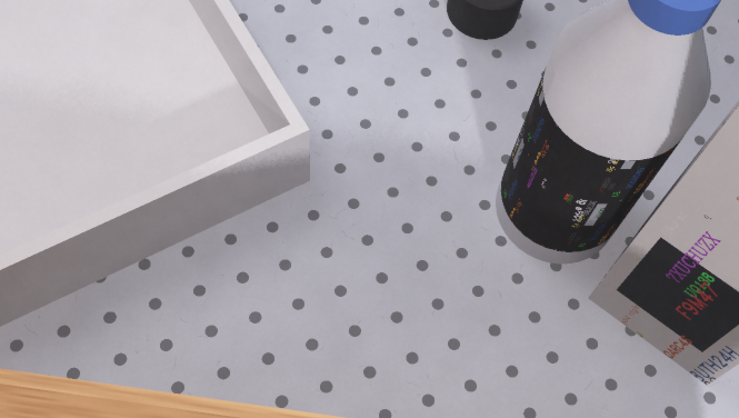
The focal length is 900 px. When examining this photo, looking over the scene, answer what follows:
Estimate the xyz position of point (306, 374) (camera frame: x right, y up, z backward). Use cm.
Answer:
(-2.9, -7.5, -41.4)

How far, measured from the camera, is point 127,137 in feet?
1.506

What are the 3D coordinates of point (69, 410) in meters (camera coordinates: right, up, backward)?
(-0.080, -0.054, -0.243)

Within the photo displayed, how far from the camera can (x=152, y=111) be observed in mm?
466

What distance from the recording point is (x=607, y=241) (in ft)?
1.458

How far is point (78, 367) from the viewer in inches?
16.14

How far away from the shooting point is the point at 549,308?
43.4 cm

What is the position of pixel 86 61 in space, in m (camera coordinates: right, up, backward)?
(-0.148, 0.077, -0.477)

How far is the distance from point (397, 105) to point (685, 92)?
0.184 metres

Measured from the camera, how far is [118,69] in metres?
0.476

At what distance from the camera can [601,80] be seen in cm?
32.7

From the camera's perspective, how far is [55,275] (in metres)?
0.403

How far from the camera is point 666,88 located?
0.322 metres

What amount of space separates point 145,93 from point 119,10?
56mm
